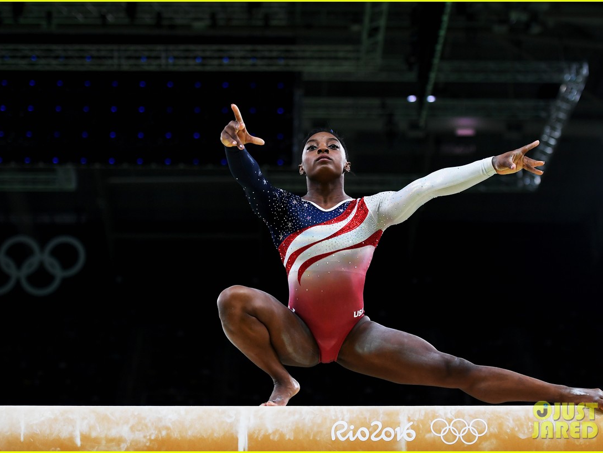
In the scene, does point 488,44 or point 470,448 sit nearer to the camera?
point 470,448

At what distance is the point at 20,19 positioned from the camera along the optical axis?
16.8 metres

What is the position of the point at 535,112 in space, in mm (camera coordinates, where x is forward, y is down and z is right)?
(18419, -1445, 2960)

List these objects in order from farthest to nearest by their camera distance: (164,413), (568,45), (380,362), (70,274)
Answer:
(70,274)
(568,45)
(380,362)
(164,413)

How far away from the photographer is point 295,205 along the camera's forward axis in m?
7.07

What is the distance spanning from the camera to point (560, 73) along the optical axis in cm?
1720

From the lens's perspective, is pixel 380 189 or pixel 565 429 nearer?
pixel 565 429

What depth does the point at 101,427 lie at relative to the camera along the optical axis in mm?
5505

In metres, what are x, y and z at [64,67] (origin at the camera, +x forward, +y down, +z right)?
(15.78, -1.73, -2.58)

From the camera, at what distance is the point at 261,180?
6.99m

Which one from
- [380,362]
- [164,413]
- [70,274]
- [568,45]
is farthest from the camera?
[70,274]

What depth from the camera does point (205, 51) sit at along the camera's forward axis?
648 inches

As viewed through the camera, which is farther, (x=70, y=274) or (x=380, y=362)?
(x=70, y=274)

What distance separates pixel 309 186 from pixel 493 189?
38.9ft

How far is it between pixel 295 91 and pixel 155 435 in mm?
10370

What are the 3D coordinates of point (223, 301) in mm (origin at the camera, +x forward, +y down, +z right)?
(6356, 330, -342)

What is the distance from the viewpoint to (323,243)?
6.82 m

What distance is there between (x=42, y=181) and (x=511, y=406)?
592 inches

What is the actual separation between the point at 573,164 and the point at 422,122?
605 centimetres

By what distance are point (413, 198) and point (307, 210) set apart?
0.56 meters

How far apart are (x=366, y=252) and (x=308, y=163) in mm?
683

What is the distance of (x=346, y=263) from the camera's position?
22.3 ft

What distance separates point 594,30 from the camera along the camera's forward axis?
19600mm
